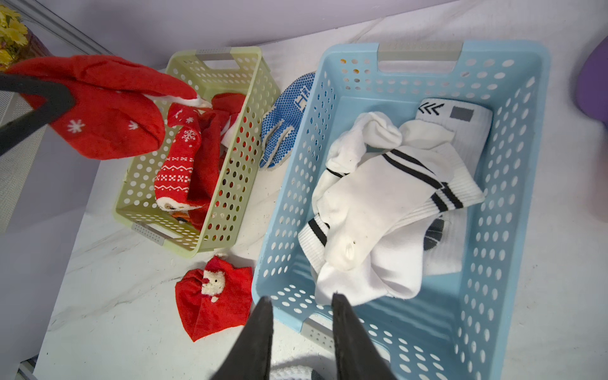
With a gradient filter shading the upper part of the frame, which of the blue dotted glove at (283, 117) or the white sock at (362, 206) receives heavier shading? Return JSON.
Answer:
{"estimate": "the blue dotted glove"}
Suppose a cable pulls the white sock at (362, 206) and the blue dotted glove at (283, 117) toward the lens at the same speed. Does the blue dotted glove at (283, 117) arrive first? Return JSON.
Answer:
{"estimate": "no"}
